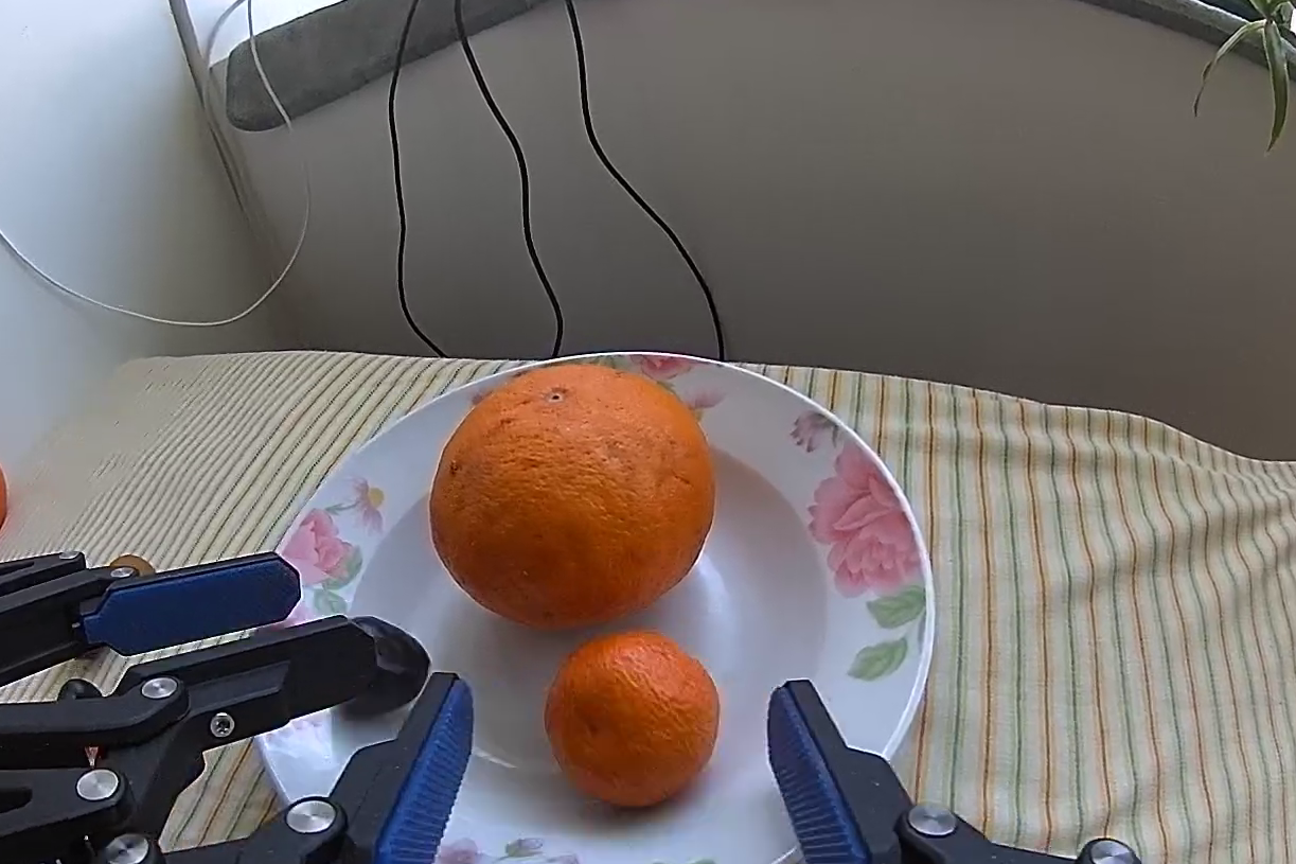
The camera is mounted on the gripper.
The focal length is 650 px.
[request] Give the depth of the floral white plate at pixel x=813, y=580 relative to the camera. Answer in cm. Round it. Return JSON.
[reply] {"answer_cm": 16}
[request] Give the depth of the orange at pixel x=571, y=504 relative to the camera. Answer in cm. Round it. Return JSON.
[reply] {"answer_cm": 13}
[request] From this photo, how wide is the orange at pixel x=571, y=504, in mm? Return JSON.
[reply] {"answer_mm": 67}
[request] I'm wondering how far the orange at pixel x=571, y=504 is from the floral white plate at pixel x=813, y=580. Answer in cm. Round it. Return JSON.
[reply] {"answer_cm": 7}
